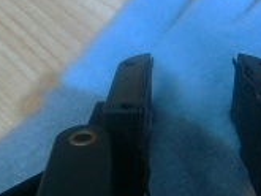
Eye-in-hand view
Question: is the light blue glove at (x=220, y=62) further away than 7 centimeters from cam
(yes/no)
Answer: Yes

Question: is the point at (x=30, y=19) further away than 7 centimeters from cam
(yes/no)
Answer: Yes

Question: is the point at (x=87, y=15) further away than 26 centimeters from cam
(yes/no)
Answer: No

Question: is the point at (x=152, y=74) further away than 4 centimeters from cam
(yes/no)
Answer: Yes

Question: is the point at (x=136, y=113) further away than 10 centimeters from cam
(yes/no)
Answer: No

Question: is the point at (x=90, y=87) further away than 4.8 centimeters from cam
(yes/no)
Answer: Yes

